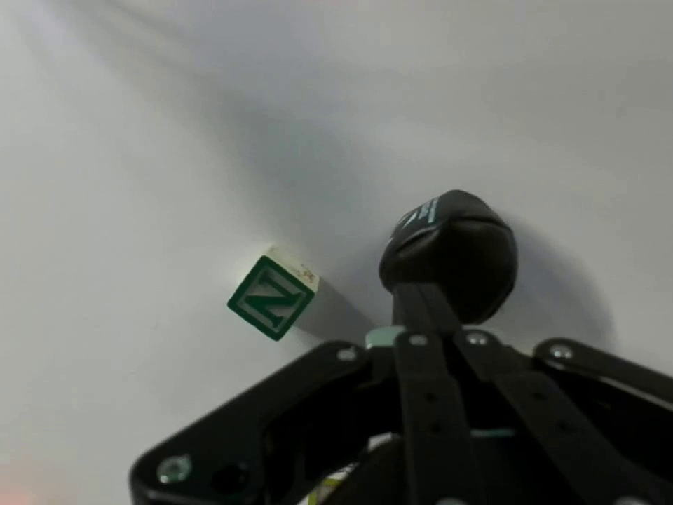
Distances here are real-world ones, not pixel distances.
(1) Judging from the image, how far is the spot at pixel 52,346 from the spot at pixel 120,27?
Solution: 6.4 in
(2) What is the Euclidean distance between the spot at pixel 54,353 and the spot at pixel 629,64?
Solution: 12.3 in
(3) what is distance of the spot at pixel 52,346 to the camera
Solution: 10.5 in
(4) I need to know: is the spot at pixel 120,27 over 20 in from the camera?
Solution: no
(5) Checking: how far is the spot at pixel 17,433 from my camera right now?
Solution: 10.9 in
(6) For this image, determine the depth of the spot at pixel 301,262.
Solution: 10.0 in
